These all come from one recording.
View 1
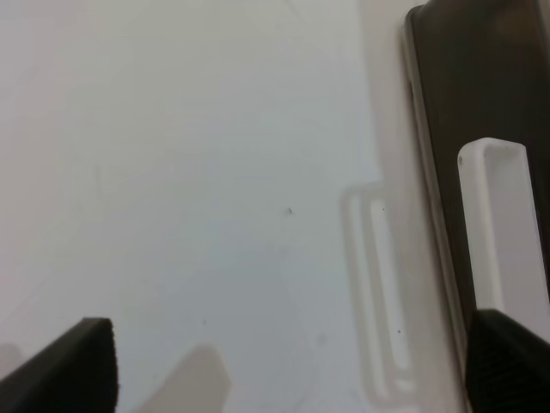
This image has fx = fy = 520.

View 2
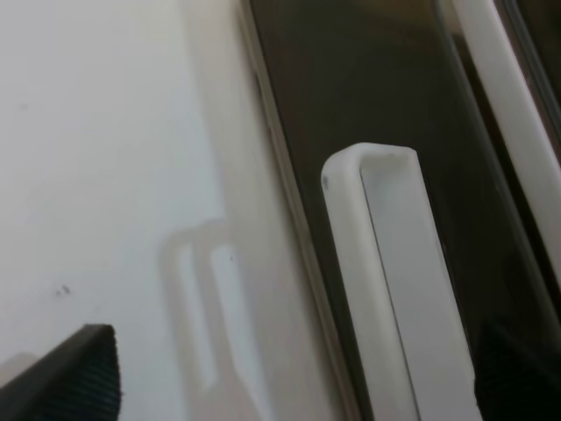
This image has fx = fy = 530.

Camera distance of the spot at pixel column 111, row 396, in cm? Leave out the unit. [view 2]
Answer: 11.5
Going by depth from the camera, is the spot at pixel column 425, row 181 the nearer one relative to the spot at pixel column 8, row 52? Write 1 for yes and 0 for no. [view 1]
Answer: 0
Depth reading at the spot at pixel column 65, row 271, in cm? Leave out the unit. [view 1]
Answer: 21.7
